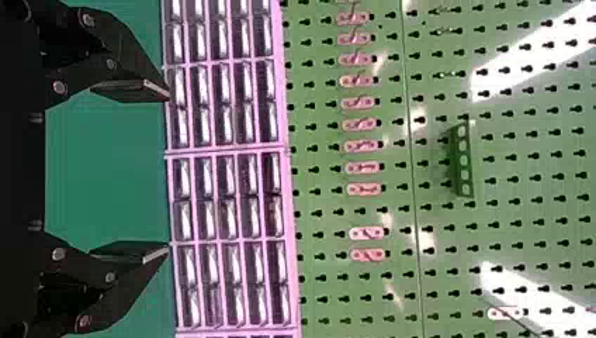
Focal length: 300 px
- range the spot at pixel (494, 52) to the spot at pixel (579, 213) (cm): 40.6
- the spot at pixel (437, 251) to the spot at pixel (342, 285) straight line (cm): 23.0
- measured distance the spot at pixel (499, 176) to the spot at pixel (309, 54) (cm): 51.4
- estimated depth of the spot at pixel (494, 52) (cm): 68.4
- depth reading for the spot at pixel (499, 176) (cm): 67.9
- the spot at pixel (309, 54) depth value (cm): 70.7
- depth at the spot at pixel (370, 128) (cm): 69.7
